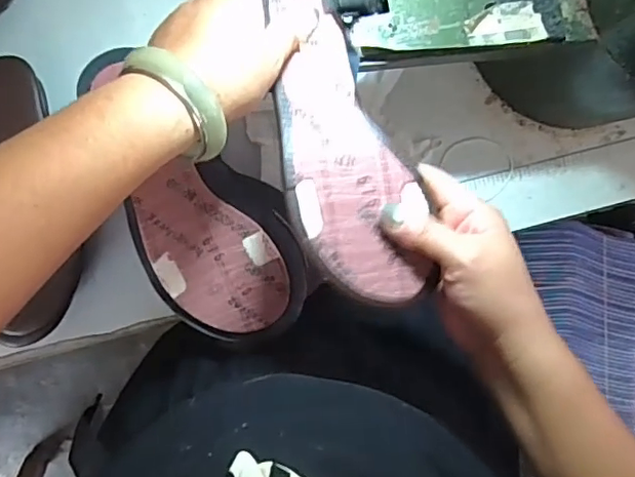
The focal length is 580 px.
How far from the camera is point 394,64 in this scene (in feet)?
1.35

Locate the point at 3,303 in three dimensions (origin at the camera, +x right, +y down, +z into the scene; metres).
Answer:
(-0.135, 0.027, 0.253)

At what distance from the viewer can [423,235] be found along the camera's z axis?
1.143 feet

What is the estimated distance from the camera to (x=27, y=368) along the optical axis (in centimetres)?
134.8

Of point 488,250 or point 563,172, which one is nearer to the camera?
point 488,250

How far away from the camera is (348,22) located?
0.38m

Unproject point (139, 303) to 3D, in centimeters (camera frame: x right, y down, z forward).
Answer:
(-17.3, 6.0, 56.9)

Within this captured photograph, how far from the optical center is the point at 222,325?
0.48 meters

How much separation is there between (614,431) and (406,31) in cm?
28.2

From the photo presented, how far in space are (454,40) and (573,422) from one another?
0.26 m

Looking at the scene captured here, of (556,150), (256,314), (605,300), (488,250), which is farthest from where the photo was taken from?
(605,300)

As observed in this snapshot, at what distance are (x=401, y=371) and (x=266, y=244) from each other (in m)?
0.15

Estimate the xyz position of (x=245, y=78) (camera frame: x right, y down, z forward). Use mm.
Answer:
(-40, -90, 313)

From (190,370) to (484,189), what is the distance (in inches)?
13.31

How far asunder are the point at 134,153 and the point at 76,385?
46.24 inches

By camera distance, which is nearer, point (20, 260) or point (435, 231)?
point (20, 260)

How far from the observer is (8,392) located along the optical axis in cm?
134.7

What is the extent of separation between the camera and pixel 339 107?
368 mm

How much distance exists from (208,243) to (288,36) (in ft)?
0.60

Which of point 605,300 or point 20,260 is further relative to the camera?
point 605,300

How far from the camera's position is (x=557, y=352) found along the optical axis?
345 mm

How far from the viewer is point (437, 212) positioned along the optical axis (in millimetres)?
371

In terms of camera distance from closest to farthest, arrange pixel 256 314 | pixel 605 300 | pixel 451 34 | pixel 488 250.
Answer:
1. pixel 488 250
2. pixel 451 34
3. pixel 256 314
4. pixel 605 300
